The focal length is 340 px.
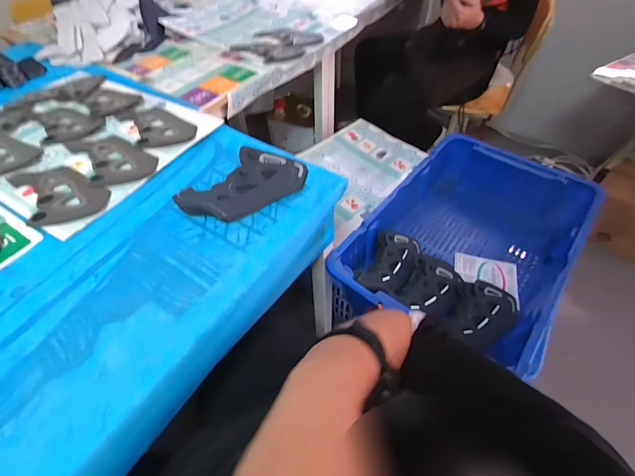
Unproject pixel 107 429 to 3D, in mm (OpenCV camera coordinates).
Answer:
(-231, 211, 370)

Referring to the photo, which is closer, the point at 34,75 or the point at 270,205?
the point at 270,205

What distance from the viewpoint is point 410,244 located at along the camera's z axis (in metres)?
0.903

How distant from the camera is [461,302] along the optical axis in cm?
77.8

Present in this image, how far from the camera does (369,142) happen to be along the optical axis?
4.338 ft

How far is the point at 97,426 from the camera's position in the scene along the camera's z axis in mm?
371

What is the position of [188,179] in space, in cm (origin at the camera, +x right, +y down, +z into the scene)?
(-24.1, -11.0, 62.8)

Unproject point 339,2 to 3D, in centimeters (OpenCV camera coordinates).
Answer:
(8.7, -91.3, 130.1)

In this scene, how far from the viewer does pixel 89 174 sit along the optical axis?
0.634m

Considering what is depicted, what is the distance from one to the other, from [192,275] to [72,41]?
968 mm

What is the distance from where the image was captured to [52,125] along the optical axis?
75.2 centimetres

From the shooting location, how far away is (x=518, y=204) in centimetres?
110.3

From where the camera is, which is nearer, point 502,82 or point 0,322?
point 0,322

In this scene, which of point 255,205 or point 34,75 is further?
point 34,75

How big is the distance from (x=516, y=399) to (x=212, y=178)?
562mm

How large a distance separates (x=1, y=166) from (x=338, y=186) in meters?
0.665

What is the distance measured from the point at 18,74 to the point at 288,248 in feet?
3.104

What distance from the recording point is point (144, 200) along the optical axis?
59.3 cm

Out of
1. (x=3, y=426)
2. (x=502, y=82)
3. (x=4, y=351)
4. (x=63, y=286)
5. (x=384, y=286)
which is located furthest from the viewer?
(x=502, y=82)

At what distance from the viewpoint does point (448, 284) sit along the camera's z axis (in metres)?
0.842

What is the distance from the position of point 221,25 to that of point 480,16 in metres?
0.827

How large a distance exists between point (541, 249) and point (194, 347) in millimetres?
1092

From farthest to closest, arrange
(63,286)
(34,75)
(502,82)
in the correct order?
(502,82), (34,75), (63,286)
